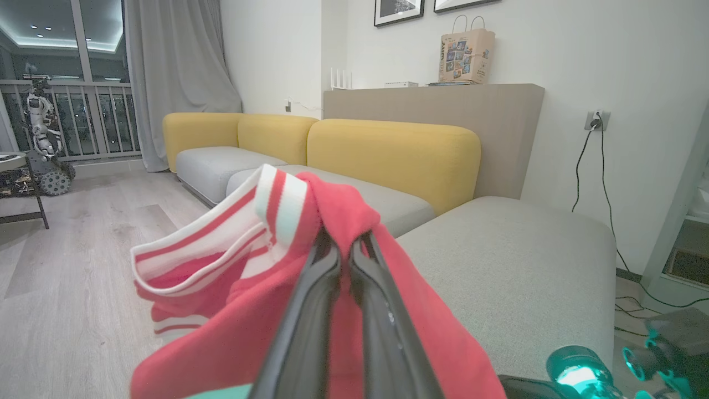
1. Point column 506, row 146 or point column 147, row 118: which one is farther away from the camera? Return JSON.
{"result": "point column 147, row 118"}
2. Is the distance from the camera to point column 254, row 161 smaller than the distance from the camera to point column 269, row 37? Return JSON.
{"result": true}
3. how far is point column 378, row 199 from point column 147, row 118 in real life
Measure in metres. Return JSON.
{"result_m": 2.94}
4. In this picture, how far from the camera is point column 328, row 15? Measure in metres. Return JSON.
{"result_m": 2.12}
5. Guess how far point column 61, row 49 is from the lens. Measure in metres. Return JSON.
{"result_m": 2.49}
